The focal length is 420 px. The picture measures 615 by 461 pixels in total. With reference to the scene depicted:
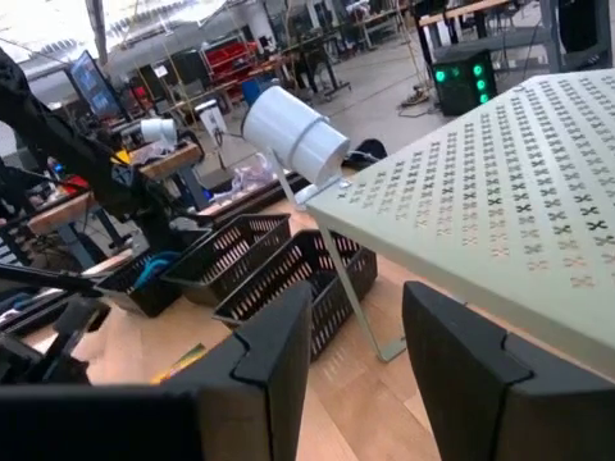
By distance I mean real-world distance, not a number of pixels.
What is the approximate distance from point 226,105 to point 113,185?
3.873 metres

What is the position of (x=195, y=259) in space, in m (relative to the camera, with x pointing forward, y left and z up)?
(0.578, 0.153, -0.039)

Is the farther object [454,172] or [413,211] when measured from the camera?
[454,172]

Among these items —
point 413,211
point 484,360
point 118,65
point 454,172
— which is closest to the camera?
point 484,360

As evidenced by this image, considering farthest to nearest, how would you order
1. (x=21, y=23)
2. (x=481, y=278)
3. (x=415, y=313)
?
(x=21, y=23) → (x=481, y=278) → (x=415, y=313)

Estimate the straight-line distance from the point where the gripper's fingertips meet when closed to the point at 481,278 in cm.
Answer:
6.1

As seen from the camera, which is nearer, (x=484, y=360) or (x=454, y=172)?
(x=484, y=360)

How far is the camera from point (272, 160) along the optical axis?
0.669 metres

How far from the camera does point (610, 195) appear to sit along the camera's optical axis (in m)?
0.159

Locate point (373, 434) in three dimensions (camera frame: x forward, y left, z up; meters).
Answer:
(0.285, -0.046, -0.141)

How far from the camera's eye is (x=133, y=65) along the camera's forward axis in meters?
3.727

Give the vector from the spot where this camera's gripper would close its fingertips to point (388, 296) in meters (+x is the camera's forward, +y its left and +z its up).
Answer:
(0.303, -0.067, -0.047)

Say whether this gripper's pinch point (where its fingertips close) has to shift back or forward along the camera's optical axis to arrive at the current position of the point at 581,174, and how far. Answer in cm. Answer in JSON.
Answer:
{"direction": "forward", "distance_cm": 7.2}

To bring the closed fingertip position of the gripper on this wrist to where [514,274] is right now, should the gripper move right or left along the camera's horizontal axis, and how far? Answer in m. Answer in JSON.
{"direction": "right", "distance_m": 0.057}

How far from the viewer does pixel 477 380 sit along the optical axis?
0.067m

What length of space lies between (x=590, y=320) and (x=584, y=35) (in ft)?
12.006

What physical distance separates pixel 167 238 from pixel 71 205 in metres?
1.211

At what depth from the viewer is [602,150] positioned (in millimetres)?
193

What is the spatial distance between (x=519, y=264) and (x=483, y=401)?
0.309 ft

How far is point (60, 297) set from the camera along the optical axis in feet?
2.368

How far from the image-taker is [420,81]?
416.7 centimetres

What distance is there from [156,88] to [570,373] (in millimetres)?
4252

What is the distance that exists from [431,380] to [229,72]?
4.473 m

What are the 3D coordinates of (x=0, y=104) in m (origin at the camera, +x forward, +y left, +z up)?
(0.505, 0.365, 0.151)

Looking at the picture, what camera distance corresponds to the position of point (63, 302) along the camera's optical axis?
2.302 ft

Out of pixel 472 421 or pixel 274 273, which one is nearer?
pixel 472 421

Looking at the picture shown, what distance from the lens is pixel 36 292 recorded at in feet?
2.555
